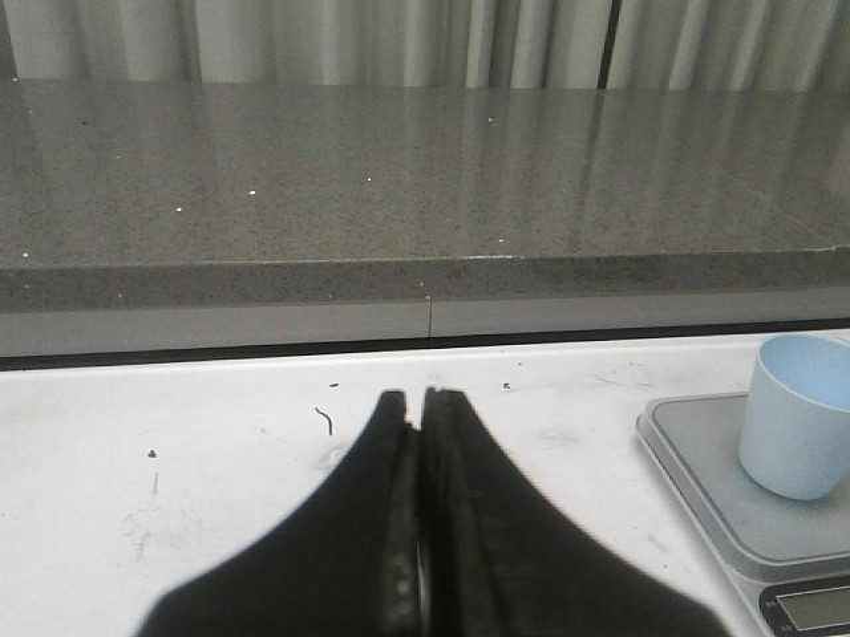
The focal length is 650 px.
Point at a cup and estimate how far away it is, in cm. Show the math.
Pixel: (794, 437)
Edge pixels: (794, 335), (794, 498)
Size in pixels = 498 − 335 = 163 px
True size ≈ 10.0 cm
Distance = focal length × true size ÷ size in pixels = 650 × 10.0 ÷ 163 = 39.9 cm
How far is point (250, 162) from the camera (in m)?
0.74
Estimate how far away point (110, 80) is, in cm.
106.5
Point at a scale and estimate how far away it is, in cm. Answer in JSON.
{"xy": [780, 547], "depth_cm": 37.6}
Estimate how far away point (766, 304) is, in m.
0.64
